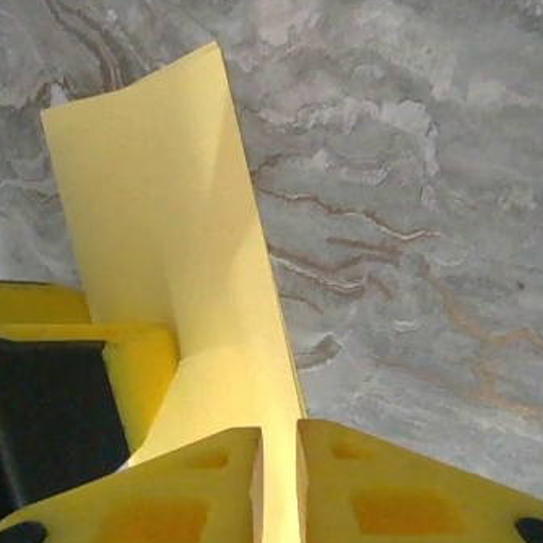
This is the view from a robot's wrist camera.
Prompt: how far the paper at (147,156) from gripper fingers
Tell me briefly.
Response: 14.2 cm in a straight line.

